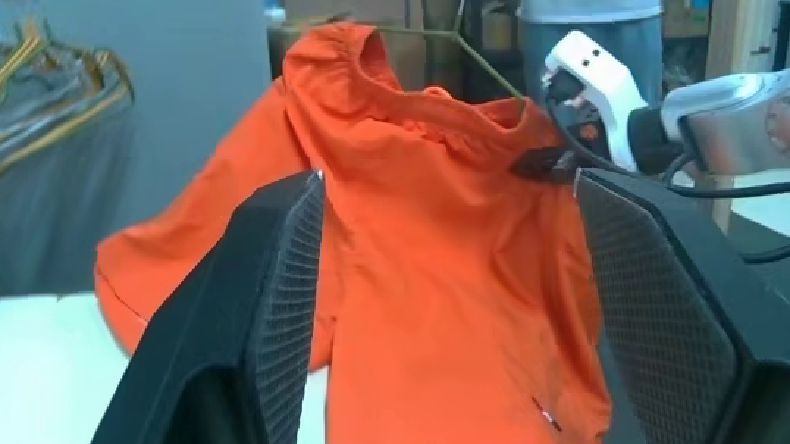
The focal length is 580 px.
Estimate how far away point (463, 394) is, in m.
0.383
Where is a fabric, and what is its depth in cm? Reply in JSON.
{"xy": [457, 306], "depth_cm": 44.8}
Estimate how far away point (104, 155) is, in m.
0.769
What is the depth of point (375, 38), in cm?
52.7
